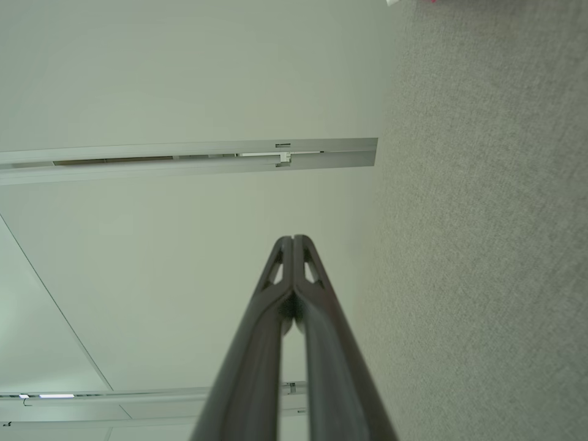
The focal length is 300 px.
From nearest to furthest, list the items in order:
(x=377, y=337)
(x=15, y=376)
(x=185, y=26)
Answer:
(x=377, y=337) → (x=185, y=26) → (x=15, y=376)

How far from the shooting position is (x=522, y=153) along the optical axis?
16.2 centimetres

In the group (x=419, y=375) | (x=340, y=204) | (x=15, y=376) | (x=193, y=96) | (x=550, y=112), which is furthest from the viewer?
(x=15, y=376)

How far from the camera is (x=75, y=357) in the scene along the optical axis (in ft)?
3.822

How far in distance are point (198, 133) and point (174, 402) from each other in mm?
1295

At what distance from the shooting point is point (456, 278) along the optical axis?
0.728ft

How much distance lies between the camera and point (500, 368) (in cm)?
18.4

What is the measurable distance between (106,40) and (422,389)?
0.771 metres

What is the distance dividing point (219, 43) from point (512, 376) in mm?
666

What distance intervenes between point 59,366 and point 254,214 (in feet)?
3.722

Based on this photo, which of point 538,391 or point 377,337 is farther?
point 377,337

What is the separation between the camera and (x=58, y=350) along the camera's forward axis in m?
1.131

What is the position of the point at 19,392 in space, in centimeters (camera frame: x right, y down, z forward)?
(-127.6, 80.4, 130.3)

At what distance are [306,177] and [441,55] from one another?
0.552 meters

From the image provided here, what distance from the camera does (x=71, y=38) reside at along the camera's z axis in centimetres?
56.9

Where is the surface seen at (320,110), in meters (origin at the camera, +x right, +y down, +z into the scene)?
(0.060, -0.246, 0.677)

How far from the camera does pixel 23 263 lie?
2.898 feet

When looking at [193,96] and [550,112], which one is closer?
[550,112]

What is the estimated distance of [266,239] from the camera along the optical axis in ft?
2.877

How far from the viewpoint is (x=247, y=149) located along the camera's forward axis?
0.718 m

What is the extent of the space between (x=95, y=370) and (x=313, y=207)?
1.173m

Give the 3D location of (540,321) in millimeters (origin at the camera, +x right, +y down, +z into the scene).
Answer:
(127, 52, 155)
